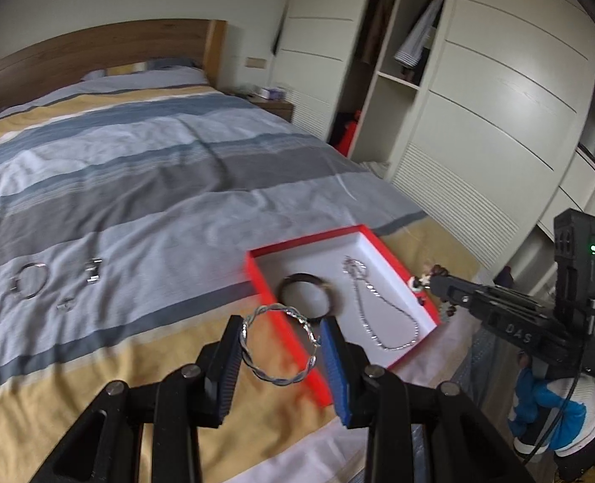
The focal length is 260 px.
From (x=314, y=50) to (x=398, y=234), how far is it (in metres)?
1.60

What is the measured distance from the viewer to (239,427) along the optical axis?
192 millimetres

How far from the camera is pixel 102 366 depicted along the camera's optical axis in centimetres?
18.7

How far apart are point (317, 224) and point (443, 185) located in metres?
0.96

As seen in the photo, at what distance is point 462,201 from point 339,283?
101.5cm

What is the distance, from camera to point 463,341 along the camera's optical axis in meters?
0.31

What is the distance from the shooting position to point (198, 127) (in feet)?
2.32

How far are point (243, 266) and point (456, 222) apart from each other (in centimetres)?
112.9

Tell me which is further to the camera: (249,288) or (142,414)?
(249,288)

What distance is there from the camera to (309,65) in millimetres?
1504

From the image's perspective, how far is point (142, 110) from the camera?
792 mm

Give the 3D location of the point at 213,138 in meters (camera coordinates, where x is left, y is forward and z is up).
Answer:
(0.228, 0.651, 0.287)

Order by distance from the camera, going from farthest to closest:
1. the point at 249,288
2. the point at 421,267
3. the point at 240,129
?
the point at 240,129 → the point at 421,267 → the point at 249,288

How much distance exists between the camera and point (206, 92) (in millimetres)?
1127

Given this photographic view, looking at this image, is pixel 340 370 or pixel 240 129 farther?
pixel 240 129

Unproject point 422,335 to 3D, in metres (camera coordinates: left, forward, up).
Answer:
(-0.183, 0.326, -0.134)

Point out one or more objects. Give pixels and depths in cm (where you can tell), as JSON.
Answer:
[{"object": "silver chain", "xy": [384, 308]}, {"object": "bed", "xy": [127, 190], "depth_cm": 39.9}, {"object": "twisted silver bangle", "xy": [279, 345]}, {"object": "dark bangle", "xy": [304, 293]}]

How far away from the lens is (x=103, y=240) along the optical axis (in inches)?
12.19
